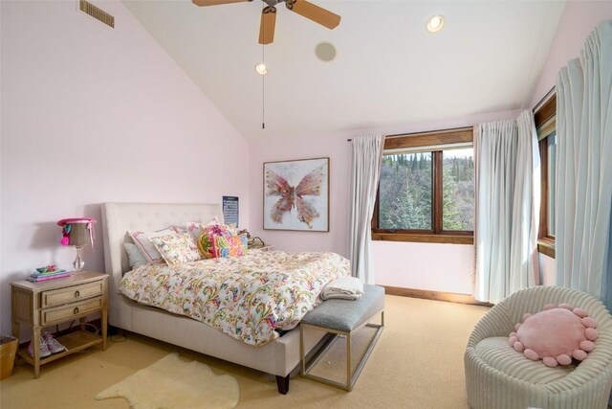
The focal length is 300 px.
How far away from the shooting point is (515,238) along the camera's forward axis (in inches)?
129

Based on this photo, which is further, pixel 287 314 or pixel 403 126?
pixel 403 126

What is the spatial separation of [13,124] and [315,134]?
11.0 ft

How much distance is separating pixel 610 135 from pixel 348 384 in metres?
2.16

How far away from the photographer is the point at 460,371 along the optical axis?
2262 millimetres

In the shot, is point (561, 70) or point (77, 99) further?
point (77, 99)

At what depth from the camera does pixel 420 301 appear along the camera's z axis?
3.91m

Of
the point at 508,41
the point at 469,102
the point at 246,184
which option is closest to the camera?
the point at 508,41

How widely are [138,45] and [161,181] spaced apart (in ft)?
5.05

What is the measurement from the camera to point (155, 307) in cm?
260

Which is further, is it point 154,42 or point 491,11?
point 154,42

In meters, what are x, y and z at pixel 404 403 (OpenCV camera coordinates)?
(0.62, 1.26, 1.91)

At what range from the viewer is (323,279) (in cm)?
260

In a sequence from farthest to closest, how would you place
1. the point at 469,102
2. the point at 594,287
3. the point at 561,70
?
the point at 469,102 > the point at 561,70 > the point at 594,287

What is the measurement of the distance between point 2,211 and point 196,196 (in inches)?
77.8

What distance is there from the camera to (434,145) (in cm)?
393

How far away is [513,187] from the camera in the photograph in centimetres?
342

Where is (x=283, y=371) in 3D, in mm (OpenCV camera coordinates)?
(-146, 1083, 1959)

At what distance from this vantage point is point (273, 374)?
1992mm

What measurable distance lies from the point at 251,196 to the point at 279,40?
2541 millimetres

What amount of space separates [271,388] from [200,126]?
3.40 meters

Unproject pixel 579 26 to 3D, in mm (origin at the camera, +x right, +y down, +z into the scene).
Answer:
(2055, -1339, 2266)

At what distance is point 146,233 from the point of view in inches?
125
